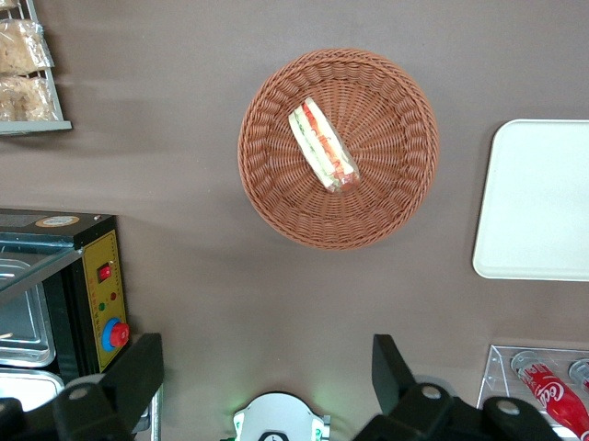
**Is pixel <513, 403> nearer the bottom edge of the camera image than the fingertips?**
Yes

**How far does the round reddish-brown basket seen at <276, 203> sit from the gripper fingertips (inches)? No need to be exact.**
Approximately 17 in

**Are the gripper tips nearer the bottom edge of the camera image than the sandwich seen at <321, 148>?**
Yes

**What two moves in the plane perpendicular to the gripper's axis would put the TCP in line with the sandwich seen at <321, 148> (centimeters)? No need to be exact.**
Right 5 cm, then up 10 cm

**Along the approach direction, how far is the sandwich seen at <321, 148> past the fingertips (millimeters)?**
Approximately 332 mm

